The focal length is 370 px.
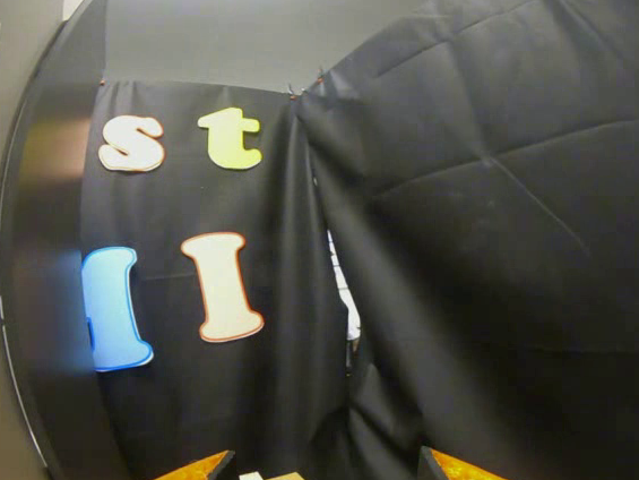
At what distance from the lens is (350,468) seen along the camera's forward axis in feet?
2.72

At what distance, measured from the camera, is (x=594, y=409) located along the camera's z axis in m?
0.37

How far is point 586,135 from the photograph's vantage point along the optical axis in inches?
16.37

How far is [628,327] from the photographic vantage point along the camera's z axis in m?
0.35

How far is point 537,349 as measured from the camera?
475 mm

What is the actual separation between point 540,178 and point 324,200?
0.66 meters

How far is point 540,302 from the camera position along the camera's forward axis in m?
0.48

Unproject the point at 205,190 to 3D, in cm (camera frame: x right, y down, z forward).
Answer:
(-31.7, -16.5, 97.1)

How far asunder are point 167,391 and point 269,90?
121.7cm

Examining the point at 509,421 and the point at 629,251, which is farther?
the point at 509,421

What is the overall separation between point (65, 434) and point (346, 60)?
1.21m

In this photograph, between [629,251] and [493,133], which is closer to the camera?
[629,251]

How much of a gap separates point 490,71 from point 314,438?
3.525ft

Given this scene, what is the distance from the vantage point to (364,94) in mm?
909

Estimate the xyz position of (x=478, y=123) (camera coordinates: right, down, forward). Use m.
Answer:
(0.285, -0.255, 0.590)

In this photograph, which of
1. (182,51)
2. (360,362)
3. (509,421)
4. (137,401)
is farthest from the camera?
(182,51)

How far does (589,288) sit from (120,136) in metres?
1.14

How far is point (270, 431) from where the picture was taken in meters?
0.80

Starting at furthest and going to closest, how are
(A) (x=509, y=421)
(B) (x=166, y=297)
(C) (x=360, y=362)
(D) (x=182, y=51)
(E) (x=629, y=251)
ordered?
(D) (x=182, y=51) > (C) (x=360, y=362) > (B) (x=166, y=297) > (A) (x=509, y=421) > (E) (x=629, y=251)

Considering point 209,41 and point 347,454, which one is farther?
point 209,41

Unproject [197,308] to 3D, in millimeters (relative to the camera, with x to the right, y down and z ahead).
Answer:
(-300, 181, 828)

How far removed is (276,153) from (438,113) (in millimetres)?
607

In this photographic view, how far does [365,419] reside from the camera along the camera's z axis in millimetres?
846
